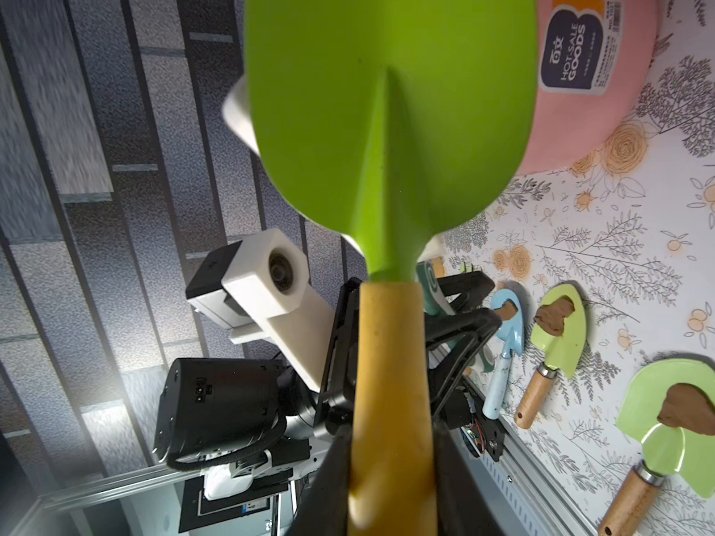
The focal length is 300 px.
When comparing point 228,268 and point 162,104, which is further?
point 162,104

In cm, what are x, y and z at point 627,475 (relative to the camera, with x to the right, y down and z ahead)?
(24.8, 17.7, 24.8)

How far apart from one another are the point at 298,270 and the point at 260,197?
0.559 meters

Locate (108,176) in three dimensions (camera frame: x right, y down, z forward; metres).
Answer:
(-0.455, -0.158, 0.611)

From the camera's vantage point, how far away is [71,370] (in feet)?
2.269

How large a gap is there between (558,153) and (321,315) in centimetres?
23.3

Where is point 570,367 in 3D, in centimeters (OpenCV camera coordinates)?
(23.8, 10.4, 31.0)

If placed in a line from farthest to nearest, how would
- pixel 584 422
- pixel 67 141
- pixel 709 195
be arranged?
pixel 67 141 → pixel 584 422 → pixel 709 195

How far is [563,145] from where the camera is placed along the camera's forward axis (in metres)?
0.231

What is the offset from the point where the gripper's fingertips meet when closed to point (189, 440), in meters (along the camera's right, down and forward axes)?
(-0.111, 0.045, 0.097)

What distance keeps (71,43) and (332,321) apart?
0.693 metres

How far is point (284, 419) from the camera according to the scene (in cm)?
23.4

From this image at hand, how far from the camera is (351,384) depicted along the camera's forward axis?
15.6 cm

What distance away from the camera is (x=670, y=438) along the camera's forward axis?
221 mm

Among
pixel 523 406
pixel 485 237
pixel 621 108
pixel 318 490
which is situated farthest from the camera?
pixel 485 237

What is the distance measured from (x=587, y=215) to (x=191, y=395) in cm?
36.4

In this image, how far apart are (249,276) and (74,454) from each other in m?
0.929

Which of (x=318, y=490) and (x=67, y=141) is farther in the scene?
(x=67, y=141)

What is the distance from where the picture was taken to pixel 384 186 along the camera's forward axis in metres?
0.079

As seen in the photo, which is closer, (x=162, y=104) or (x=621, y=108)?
(x=621, y=108)

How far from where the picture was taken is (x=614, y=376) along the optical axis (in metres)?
0.269

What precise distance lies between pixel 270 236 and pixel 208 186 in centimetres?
57.6

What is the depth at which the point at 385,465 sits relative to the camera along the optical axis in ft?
0.217

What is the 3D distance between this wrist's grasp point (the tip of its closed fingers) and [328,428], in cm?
7.5

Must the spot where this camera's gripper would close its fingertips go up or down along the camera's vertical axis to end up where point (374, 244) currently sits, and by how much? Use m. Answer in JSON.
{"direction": "up", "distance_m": 0.057}

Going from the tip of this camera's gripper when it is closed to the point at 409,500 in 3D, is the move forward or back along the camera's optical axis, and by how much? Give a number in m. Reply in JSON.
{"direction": "back", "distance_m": 0.029}

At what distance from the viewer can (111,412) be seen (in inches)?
28.91
